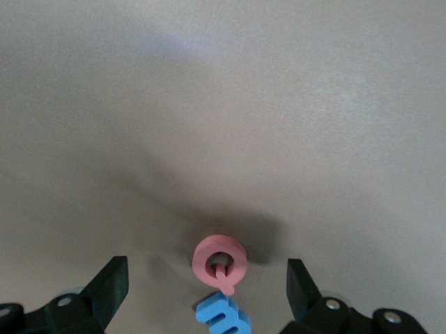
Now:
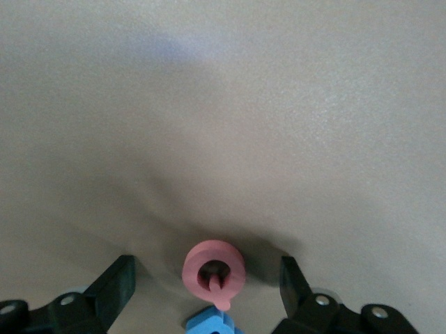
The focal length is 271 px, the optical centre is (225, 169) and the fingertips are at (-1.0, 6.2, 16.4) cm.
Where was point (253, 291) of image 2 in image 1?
[254, 278]
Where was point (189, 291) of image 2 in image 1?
[197, 278]
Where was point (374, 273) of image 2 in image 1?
[373, 262]
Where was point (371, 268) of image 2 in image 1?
[370, 257]
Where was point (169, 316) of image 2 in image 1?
[181, 300]
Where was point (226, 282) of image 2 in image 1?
[230, 271]
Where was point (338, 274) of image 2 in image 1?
[338, 262]
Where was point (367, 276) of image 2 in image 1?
[366, 265]
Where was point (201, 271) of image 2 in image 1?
[208, 261]
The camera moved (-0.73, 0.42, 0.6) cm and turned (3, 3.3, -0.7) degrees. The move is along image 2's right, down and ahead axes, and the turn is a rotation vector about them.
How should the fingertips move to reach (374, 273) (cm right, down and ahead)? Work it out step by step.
In image 1: (373, 262)
Lens distortion: small
With the camera's turn undone = (373, 262) rotated by (-3, -3.3, 0.7) degrees = (355, 277)
Shift in x = 355 − 374 = -19 px
Pixels from centre = 355 − 225 = 130 px
Depth = (focal length × move right − pixels from centre × move ahead) ÷ shift = (271 × (-0.73) − 130 × 0.6) ÷ (-19) = (-197.83 − 78) ÷ (-19) = -275.83 ÷ (-19) = 14.5 cm
Right of the camera = (x − centre x) × depth ÷ focal length = (374 − 225) × 14.5 ÷ 271 = 8.0 cm
Down from the camera = (y − centre y) × depth ÷ focal length = (273 − 169) × 14.5 ÷ 271 = 5.6 cm
Offset = (right, down, depth) − fingertips = (8.0, 5.6, 14.5) − (-1.0, 6.2, 16.4) = (9.0, -0.6, -1.9) cm
Between the fingers? no
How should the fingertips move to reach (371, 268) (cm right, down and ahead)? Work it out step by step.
In image 1: (370, 257)
Lens distortion: small
With the camera's turn undone = (370, 257) rotated by (-3, -3.3, 0.7) degrees = (352, 272)
Shift in x = 352 − 371 = -19 px
Pixels from centre = 352 − 225 = 127 px
Depth = (focal length × move right − pixels from centre × move ahead) ÷ shift = (271 × (-0.73) − 127 × 0.6) ÷ (-19) = (-197.83 − 76.2) ÷ (-19) = -274.03 ÷ (-19) = 14.4 cm
Right of the camera = (x − centre x) × depth ÷ focal length = (371 − 225) × 14.4 ÷ 271 = 7.8 cm
Down from the camera = (y − centre y) × depth ÷ focal length = (268 − 169) × 14.4 ÷ 271 = 5.3 cm
Offset = (right, down, depth) − fingertips = (7.8, 5.3, 14.4) − (-1.0, 6.2, 16.4) = (8.8, -0.9, -2.0) cm
Between the fingers? no
